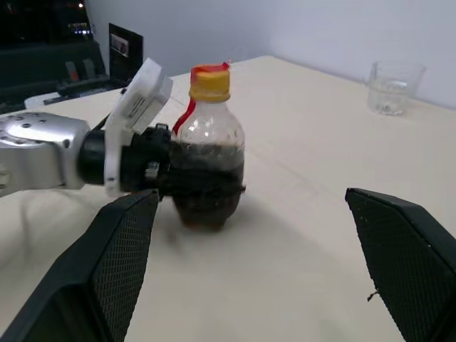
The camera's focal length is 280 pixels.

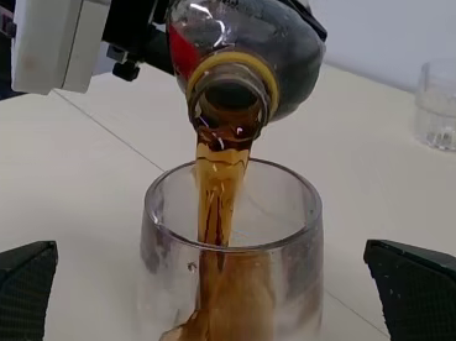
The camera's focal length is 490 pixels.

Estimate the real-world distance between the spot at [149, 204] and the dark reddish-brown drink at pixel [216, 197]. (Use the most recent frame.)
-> 2.5 centimeters.
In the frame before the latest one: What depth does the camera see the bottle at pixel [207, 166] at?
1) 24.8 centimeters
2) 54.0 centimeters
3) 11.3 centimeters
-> 1)
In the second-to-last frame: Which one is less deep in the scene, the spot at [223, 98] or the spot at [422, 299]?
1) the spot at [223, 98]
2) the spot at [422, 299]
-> 2)
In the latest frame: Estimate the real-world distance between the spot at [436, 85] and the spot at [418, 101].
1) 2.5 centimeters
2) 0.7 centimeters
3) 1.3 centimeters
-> 1)
